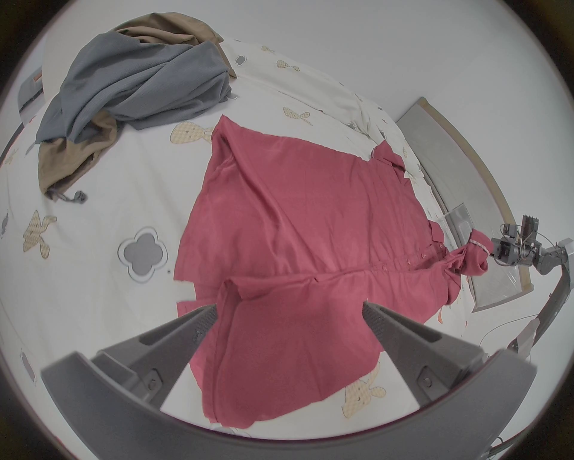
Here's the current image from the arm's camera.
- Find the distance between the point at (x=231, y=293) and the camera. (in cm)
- approximately 11.8 cm
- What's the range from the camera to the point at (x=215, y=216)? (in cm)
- approximately 13.7 cm
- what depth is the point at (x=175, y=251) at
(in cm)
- approximately 11.8 cm
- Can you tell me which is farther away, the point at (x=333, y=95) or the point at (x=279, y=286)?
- the point at (x=333, y=95)
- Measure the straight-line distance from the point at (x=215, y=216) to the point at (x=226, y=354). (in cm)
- approximately 11.7 cm
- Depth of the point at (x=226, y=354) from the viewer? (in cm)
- approximately 9.5 cm
